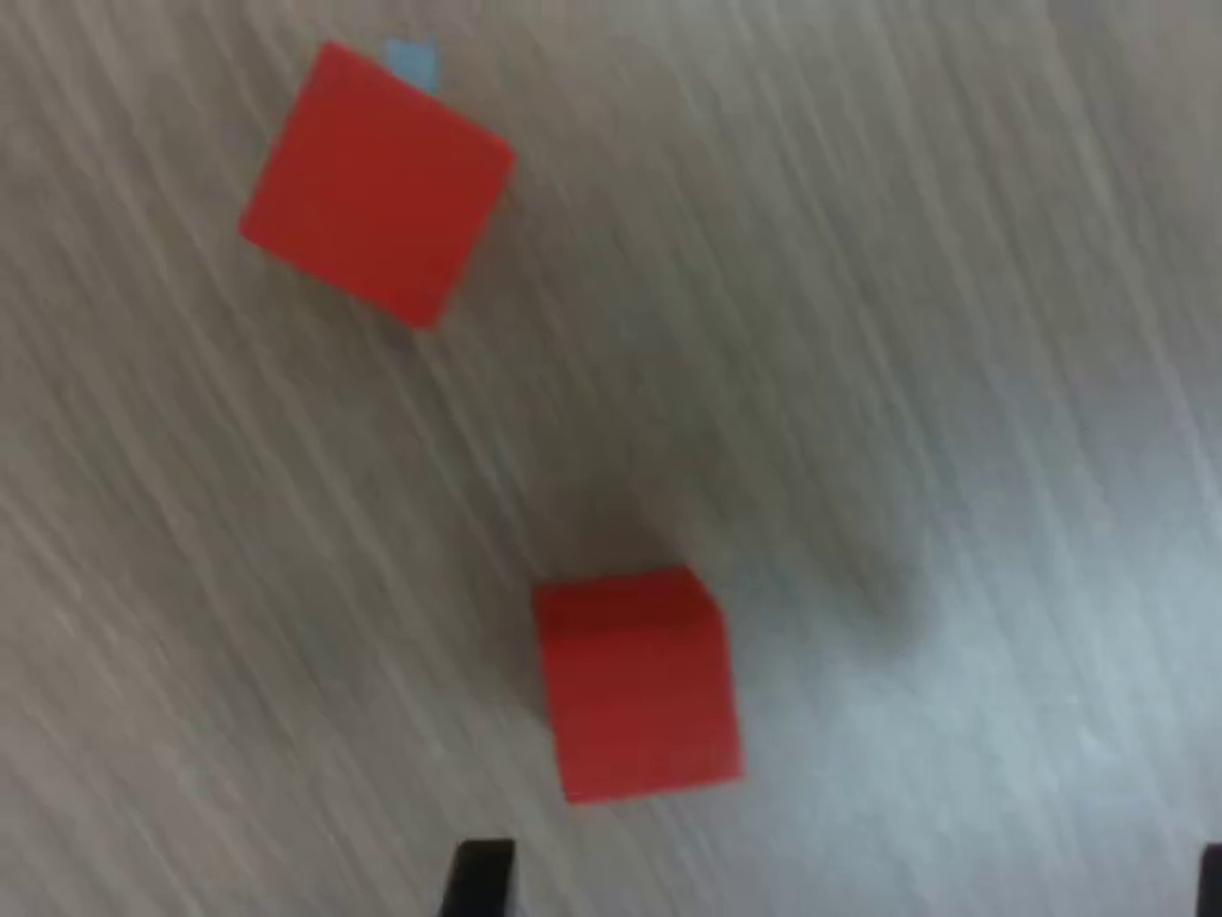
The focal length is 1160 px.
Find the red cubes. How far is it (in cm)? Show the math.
Position in the image: (375, 182)
Edge pixels: (281, 138), (476, 236)
Apparent size = √((476 - 281)² + (236 - 138)²) = 218 px
Actual size ≈ 2.5 cm
Depth = focal length · actual size / apparent size = 1160 · 2.5 / 218 = 13.3 cm
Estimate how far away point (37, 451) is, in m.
0.17
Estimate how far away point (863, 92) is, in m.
0.17
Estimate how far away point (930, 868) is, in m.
0.20
